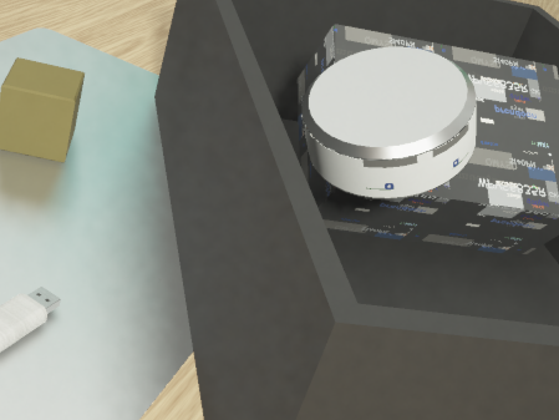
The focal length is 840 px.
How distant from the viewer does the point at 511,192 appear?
0.488 m

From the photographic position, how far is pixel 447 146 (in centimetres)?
40.1

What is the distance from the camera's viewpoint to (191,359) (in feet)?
1.265

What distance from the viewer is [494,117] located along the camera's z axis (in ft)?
1.662

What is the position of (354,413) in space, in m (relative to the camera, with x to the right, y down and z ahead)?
(0.022, 0.061, 0.259)

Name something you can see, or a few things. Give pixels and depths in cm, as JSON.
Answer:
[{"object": "can", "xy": [390, 122], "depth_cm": 40.8}, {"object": "plug", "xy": [10, 322], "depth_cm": 35.7}, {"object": "block", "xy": [39, 110], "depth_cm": 47.3}]

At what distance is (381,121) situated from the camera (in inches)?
16.11

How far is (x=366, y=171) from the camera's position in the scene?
0.405m

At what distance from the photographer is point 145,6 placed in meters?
0.756

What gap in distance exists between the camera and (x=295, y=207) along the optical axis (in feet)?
0.931

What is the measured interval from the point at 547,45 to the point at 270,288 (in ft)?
1.244

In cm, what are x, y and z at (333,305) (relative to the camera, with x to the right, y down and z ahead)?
(1.5, 2.7, 24.3)
